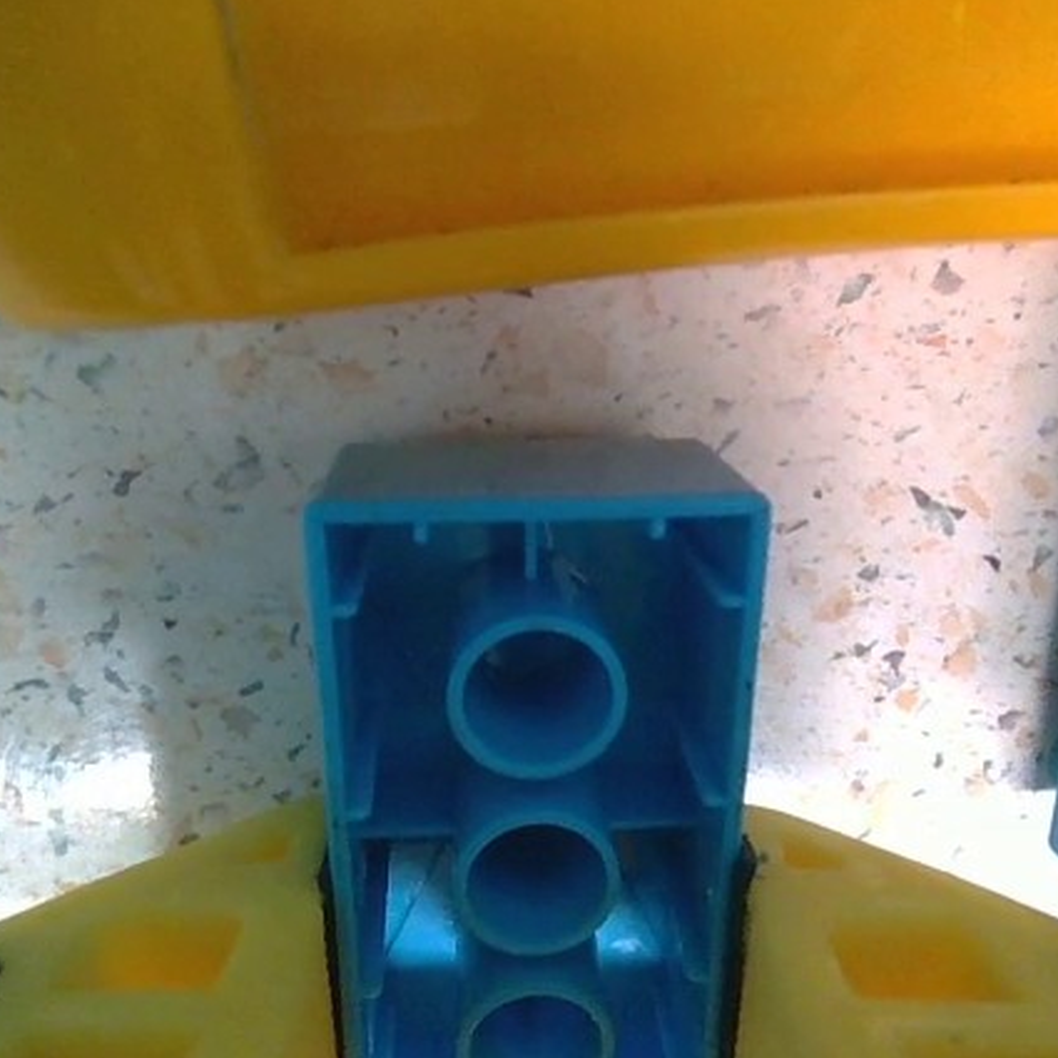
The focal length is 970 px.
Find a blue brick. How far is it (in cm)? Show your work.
Pixel: (536, 608)
Opposite edges: (327, 769), (743, 769)
Apparent span = 743 - 327 = 416 px
Physical span ≈ 3.1 cm
Depth = focal length × physical span / apparent span = 970 × 3.1 / 416 = 7.2 cm
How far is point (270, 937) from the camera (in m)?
0.07
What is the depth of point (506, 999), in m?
0.08
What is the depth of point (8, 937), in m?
0.06
